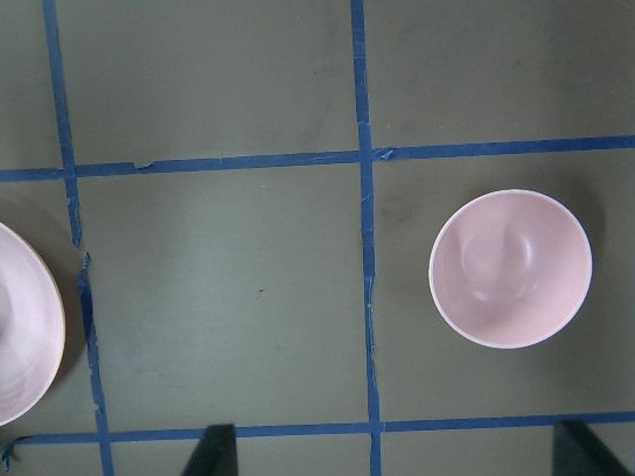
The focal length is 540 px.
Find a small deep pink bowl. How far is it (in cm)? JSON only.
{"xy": [510, 260], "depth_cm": 44.7}
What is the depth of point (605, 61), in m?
0.420
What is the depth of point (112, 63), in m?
0.426
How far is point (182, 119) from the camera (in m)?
0.433
